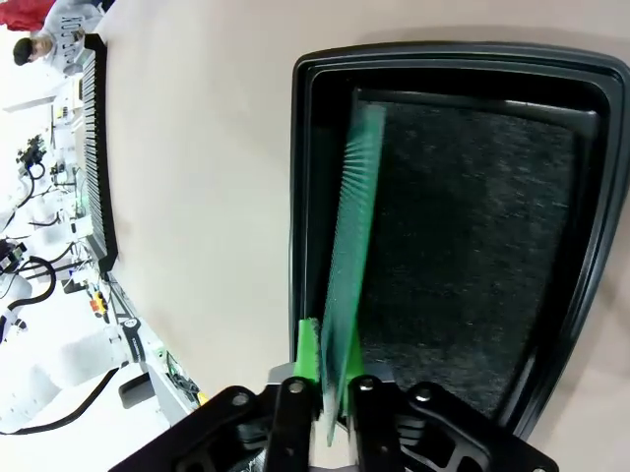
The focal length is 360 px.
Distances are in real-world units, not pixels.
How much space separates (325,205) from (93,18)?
7.882 feet

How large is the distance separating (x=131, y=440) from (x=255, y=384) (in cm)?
314.4

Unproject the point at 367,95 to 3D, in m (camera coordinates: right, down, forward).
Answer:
(0.024, -0.069, 0.155)

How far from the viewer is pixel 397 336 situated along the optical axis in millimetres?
169

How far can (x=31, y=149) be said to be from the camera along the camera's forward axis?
4.856ft

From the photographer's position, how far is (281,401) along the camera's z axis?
98mm

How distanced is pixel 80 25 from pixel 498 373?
2.495 metres

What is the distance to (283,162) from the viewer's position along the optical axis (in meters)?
0.216

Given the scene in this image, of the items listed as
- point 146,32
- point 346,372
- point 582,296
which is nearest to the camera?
point 582,296

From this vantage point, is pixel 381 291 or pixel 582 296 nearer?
pixel 582 296

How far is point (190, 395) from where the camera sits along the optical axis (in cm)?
95.7

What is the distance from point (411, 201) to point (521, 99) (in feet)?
0.208

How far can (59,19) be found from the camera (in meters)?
1.366

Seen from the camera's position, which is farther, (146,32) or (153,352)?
(153,352)

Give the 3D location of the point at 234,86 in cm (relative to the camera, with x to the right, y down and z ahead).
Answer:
(-5.9, -11.5, 23.7)

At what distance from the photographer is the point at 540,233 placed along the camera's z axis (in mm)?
108

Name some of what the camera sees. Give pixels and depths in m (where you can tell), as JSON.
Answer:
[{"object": "green board", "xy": [353, 246]}, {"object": "black tray", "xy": [580, 246], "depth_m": 0.096}]

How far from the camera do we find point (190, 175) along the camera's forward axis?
12.64 inches
